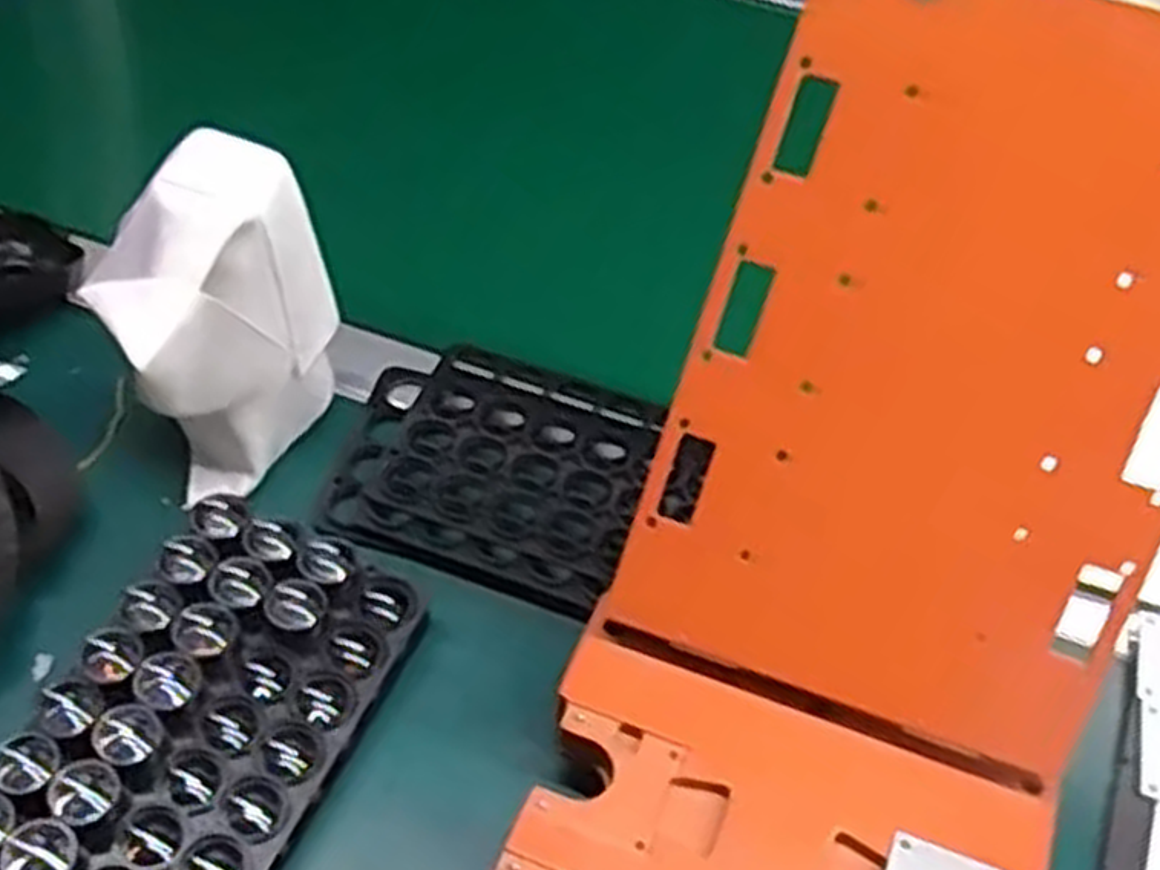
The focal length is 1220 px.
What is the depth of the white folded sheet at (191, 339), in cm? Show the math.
Edge pixels: (152, 174), (297, 439)
True span ≈ 12.2 cm
Apparent span = √((297 − 152)² + (439 − 174)²) = 302 px
Distance = focal length × true span ÷ apparent span = 1220 × 12.2 ÷ 302 = 49.3 cm
